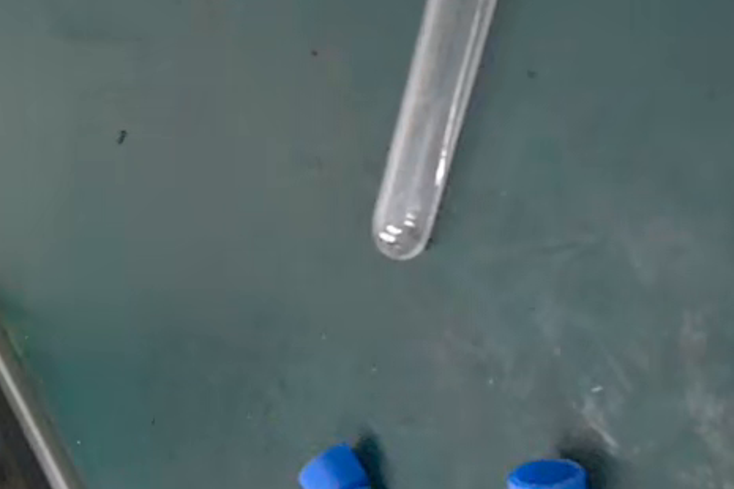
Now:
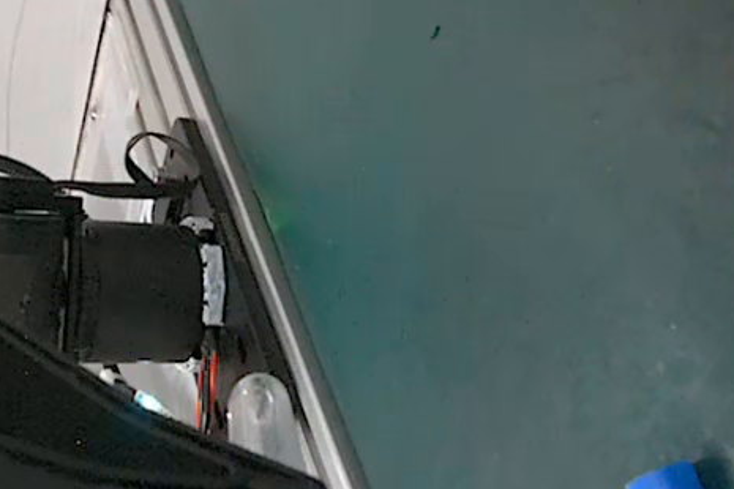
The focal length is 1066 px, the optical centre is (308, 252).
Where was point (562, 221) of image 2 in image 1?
[233, 272]
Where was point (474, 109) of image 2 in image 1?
[157, 196]
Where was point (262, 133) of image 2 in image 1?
out of view
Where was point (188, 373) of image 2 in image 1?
out of view
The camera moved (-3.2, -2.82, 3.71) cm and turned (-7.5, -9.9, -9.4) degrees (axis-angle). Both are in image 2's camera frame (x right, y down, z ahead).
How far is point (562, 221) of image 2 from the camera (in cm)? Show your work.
In image 1: (233, 272)
Lens distortion: small
With the camera's turn undone = (233, 272) rotated by (7.5, 9.9, 9.4) degrees = (427, 135)
Shift in x = 427 - 562 = -135 px
Pixels from centre = 427 - 308 = 119 px
Depth = (focal length * move right - pixels from centre * move ahead) / shift = (1066 * (-3.2) - 119 * 3.71) / (-135) = (-3411.2 - 441.49) / (-135) = -3852.69 / (-135) = 28.5 cm
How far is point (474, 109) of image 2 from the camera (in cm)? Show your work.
In image 1: (157, 196)
Lens distortion: small, but non-square pixels can throw off triangulation
Depth by eye ~ 32.7 cm
